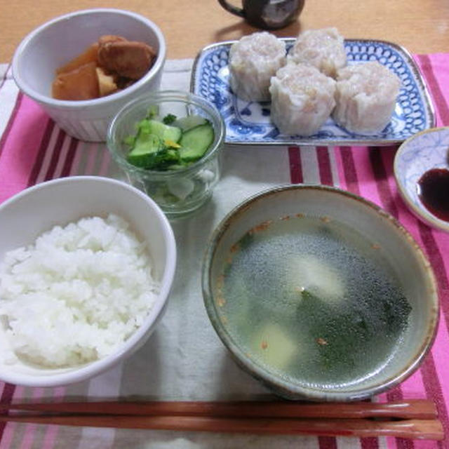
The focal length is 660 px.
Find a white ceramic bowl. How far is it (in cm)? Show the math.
Location: (286, 297)
Endpoints: (210, 244), (431, 343)
Span in pixels = √((431 − 210)² + (343 − 244)²) = 242 px
Real span ≈ 11.9 cm
Depth = focal length × real span ÷ span in pixels = 660 × 11.9 ÷ 242 = 32.5 cm
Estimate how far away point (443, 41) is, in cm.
48.0
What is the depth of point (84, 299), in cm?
32.7
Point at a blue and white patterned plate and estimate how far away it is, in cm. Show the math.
Location: (257, 114)
Endpoints: (190, 88), (430, 101)
Span in pixels = √((430 − 190)² + (101 − 88)²) = 240 px
Real span ≈ 16.0 cm
Depth = focal length × real span ÷ span in pixels = 660 × 16.0 ÷ 240 = 44.0 cm
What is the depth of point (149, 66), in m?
0.416
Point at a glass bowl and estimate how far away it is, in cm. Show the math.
Location: (178, 180)
Endpoints: (144, 96), (195, 210)
Span in pixels = √((195 − 144)² + (210 − 96)²) = 125 px
Real span ≈ 7.2 cm
Depth = focal length × real span ÷ span in pixels = 660 × 7.2 ÷ 125 = 38.0 cm
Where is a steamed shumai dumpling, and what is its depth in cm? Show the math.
Location: (301, 99)
Endpoints: (296, 134), (306, 64)
Span in pixels = √((306 − 296)² + (134 − 64)²) = 71 px
Real span ≈ 4.4 cm
Depth = focal length × real span ÷ span in pixels = 660 × 4.4 ÷ 71 = 40.9 cm
